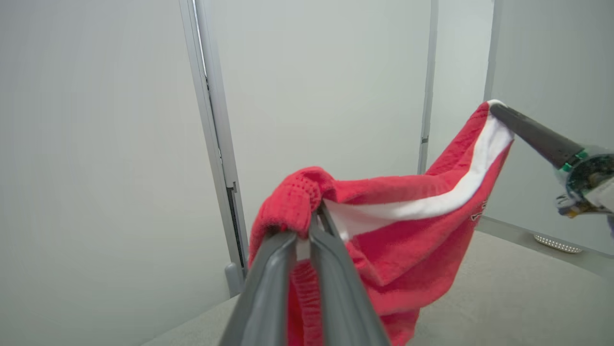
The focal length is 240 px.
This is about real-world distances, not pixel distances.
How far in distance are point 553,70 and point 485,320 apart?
79.3cm

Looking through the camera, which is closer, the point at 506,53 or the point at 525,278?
the point at 525,278

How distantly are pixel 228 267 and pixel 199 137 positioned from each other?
1.193 feet

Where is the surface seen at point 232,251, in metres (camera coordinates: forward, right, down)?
(0.659, -0.209, 0.193)

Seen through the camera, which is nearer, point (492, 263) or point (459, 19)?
point (492, 263)

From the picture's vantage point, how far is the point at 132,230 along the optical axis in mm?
516

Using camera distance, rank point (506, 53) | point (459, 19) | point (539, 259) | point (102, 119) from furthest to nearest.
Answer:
point (459, 19)
point (506, 53)
point (539, 259)
point (102, 119)

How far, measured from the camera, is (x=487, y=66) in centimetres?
81.6

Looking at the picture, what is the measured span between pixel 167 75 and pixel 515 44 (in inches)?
40.90

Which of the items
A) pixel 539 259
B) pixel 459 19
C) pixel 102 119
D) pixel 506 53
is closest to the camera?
pixel 102 119

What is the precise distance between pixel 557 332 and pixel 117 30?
923mm

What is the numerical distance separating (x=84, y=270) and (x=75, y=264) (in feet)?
0.076

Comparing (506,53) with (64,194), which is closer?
(64,194)

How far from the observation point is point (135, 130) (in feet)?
1.578

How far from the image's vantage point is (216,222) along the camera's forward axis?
608 mm

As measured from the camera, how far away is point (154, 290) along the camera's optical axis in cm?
56.7

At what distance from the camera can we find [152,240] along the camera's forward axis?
0.537 m

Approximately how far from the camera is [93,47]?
0.413m

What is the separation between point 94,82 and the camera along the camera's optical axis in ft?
1.402

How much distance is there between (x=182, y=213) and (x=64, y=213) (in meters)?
0.226

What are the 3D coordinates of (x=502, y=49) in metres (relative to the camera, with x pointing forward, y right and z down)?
(0.771, 0.665, -0.451)

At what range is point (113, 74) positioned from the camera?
441 mm

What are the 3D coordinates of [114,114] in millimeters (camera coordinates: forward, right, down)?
(457, -384, -135)
